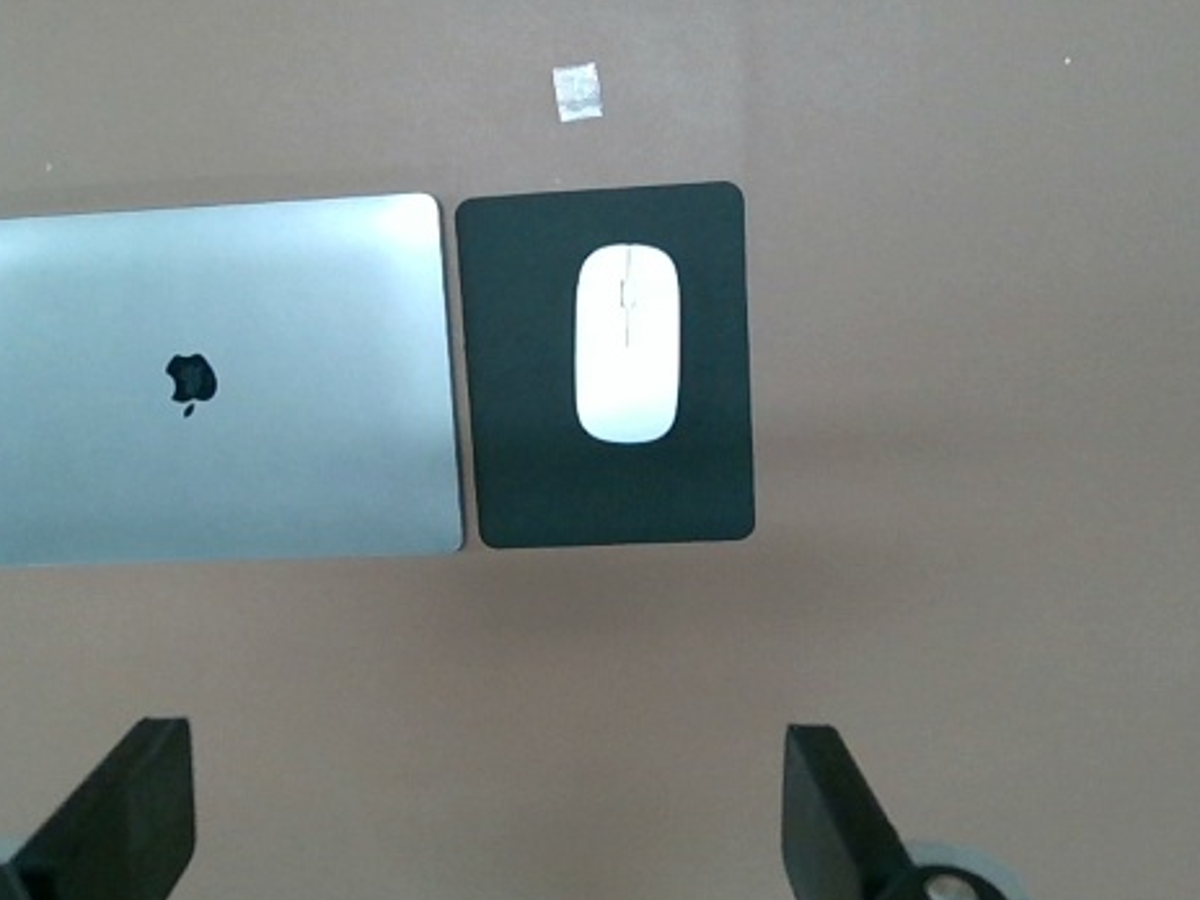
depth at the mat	582 mm.
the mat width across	161 mm.
